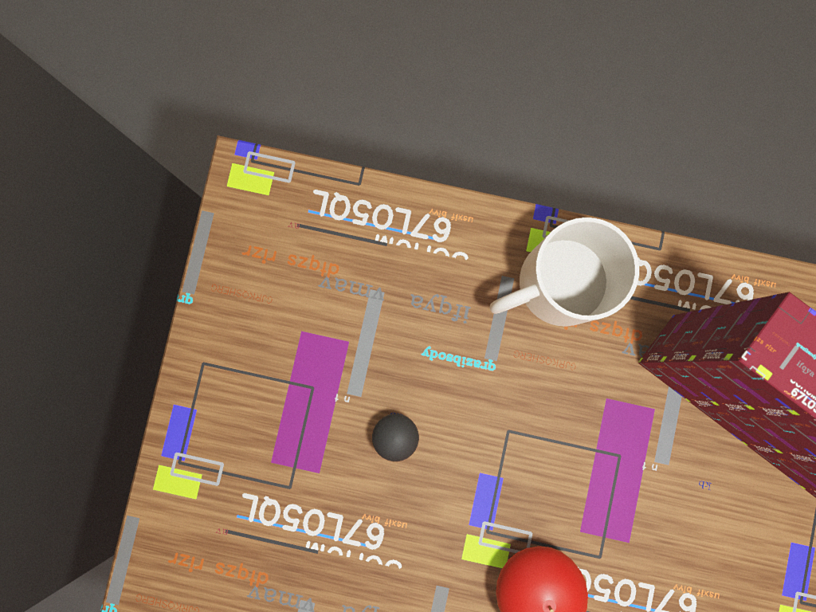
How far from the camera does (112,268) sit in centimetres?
84.8

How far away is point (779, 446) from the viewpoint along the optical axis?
0.575 meters

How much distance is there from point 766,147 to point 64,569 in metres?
1.349

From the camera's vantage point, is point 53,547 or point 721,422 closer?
point 721,422

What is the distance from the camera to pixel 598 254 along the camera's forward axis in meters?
0.656

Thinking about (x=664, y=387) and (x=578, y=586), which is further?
(x=664, y=387)

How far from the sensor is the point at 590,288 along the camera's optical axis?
2.169 ft

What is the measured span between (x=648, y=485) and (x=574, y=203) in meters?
0.842

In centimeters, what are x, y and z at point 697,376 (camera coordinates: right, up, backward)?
(21.4, -5.2, -55.8)

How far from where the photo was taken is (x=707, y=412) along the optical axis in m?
0.643

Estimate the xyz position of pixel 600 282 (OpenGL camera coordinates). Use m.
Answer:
(0.169, 0.021, -0.662)

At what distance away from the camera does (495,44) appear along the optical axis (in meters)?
1.436

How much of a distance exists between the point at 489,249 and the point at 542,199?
0.779 meters

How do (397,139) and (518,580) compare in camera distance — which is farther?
(397,139)

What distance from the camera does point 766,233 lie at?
1405 mm

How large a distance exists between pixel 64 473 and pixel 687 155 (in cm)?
117.4

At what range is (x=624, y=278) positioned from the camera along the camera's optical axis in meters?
0.605
